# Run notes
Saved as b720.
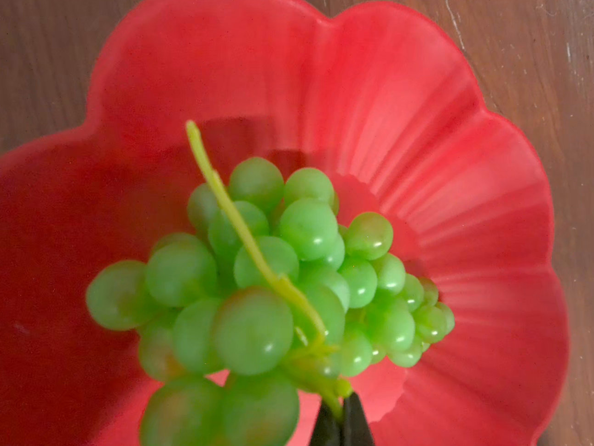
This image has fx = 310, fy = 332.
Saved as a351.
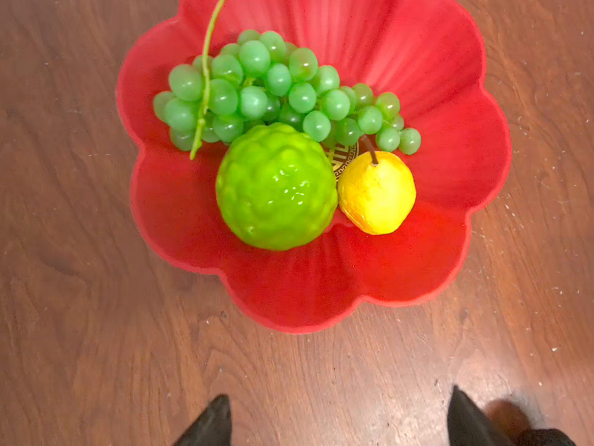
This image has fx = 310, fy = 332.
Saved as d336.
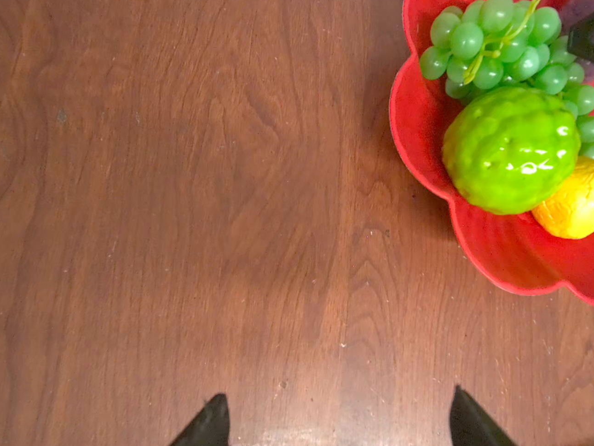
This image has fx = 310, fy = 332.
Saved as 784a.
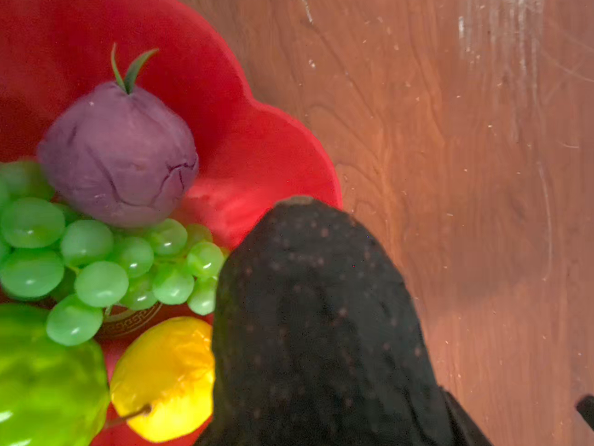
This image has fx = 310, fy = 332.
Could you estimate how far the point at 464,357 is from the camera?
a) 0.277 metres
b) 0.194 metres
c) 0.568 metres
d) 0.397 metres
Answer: a
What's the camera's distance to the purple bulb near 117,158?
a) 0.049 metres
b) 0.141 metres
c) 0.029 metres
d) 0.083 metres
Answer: b
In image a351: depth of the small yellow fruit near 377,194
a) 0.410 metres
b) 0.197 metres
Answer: b
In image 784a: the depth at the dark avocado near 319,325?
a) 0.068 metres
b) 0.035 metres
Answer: a
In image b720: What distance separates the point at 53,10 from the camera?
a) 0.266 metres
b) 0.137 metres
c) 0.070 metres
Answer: b
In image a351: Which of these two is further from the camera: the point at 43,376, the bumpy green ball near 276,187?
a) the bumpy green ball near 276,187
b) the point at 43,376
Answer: b
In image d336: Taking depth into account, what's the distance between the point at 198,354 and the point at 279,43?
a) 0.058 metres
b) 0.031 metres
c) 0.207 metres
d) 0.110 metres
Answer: c
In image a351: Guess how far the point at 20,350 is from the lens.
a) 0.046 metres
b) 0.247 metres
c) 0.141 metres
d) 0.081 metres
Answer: b
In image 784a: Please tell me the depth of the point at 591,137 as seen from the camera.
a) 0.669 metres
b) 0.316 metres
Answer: b
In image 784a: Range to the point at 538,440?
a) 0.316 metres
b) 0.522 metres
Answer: a
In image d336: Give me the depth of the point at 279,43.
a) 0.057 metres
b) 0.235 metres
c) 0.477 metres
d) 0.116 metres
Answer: b
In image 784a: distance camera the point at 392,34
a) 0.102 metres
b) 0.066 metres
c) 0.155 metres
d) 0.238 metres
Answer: d
